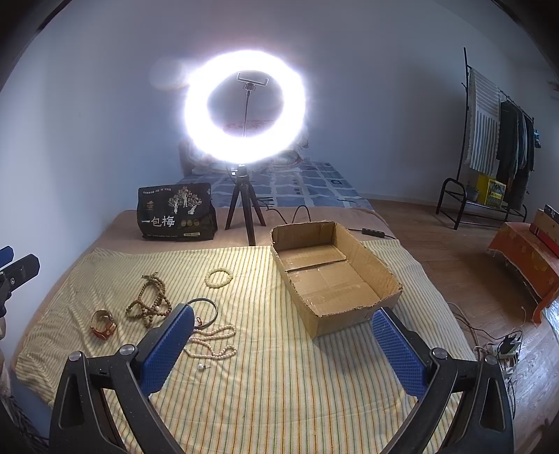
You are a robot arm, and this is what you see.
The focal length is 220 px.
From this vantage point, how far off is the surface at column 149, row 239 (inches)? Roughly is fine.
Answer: 22
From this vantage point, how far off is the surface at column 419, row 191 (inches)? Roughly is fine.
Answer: 70
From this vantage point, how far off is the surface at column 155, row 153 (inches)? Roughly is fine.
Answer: 35
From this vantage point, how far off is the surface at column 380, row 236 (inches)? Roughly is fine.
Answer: 23
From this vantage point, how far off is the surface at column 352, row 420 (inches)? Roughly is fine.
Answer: 7
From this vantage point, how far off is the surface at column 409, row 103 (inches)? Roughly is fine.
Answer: 53
